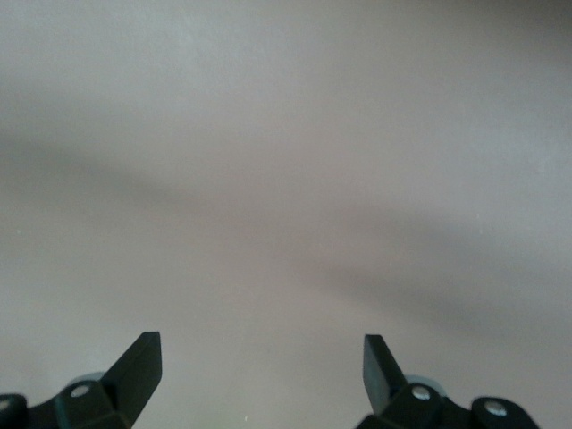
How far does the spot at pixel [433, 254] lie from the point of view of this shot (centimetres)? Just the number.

47.7

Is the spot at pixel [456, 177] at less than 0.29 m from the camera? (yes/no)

no

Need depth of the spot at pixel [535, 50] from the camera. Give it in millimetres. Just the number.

407

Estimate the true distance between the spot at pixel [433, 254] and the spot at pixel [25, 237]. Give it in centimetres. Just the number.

61.4

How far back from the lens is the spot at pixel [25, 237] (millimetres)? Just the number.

535

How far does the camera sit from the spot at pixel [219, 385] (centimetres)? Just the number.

56.4

